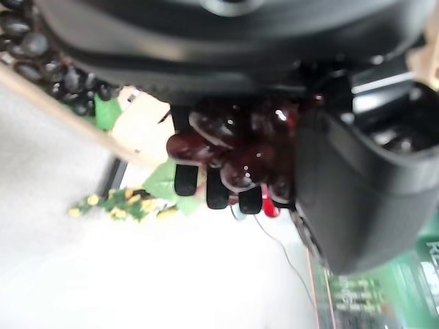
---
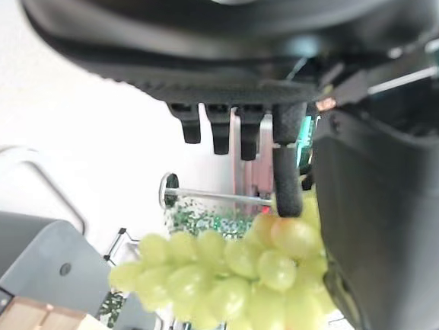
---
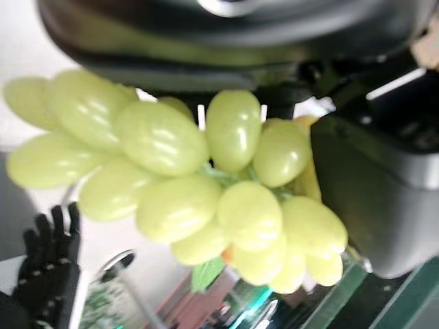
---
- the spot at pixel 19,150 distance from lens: 67 mm.
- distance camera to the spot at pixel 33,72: 530 mm.
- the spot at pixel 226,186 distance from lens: 80 mm.
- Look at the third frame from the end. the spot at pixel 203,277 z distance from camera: 884 mm.
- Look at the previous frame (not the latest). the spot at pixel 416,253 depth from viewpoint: 61 mm.
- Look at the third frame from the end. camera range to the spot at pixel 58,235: 493 mm.
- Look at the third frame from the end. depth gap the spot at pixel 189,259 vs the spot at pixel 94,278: 302 mm.
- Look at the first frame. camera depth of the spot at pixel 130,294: 620 mm.
